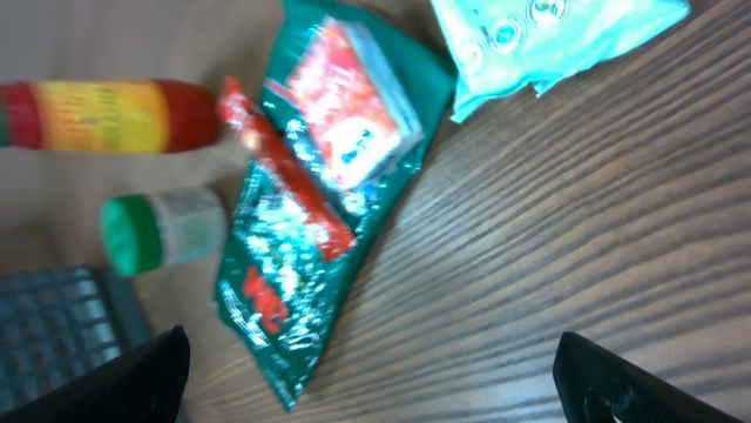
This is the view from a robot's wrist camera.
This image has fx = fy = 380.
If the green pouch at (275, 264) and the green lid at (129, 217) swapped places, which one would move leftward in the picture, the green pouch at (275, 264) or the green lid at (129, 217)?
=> the green pouch
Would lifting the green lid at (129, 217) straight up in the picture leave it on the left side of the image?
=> yes
